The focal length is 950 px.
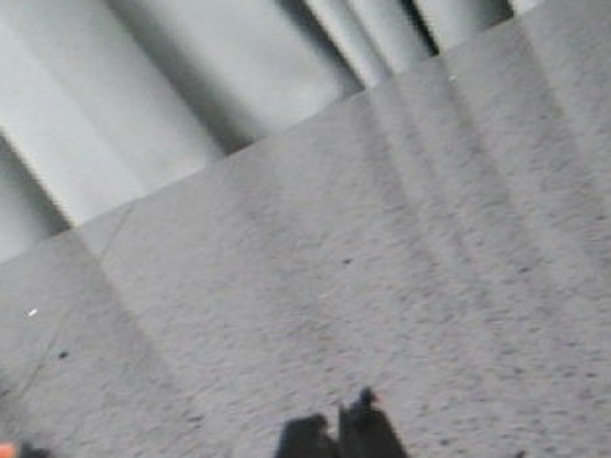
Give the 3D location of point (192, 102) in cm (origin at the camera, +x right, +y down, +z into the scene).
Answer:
(-8.3, -9.4, 70.8)

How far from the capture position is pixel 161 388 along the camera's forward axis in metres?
0.41

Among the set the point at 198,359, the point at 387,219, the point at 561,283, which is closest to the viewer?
the point at 561,283

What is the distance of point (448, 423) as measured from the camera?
284 millimetres

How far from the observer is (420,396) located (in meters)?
0.30

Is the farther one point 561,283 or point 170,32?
point 170,32

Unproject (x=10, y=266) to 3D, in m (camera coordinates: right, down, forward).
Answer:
(-0.219, 0.028, 0.722)

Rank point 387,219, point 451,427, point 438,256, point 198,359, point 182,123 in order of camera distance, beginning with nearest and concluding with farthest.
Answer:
point 451,427
point 438,256
point 198,359
point 387,219
point 182,123

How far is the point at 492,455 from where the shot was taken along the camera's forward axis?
10.30 inches

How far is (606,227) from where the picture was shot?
1.098 feet

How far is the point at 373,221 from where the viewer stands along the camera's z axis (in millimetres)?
448

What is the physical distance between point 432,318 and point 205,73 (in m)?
0.41

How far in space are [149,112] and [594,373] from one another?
47.4cm

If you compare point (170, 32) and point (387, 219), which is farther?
point (170, 32)

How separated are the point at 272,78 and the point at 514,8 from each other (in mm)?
181

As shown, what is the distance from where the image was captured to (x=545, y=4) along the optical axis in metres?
0.62

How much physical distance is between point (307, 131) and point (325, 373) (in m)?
0.32

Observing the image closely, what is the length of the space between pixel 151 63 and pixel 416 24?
19.2 centimetres

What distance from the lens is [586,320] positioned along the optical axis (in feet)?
0.96

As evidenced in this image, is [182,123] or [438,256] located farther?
[182,123]

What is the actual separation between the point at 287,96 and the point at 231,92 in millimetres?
43

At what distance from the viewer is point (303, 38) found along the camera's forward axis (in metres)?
0.69

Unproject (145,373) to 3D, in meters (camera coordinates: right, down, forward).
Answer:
(-0.071, 0.064, 0.428)
